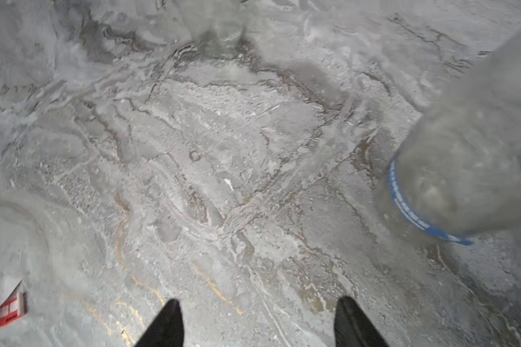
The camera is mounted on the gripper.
Operator: can u tell if the small blue label near 411,215 is left or right of gripper
Reply in plain English.
Robot: right
Operator: Along the gripper's pointing direction, would the small blue label near 411,215 lie beyond a 2 in advance? Return a boolean.
Robot: true
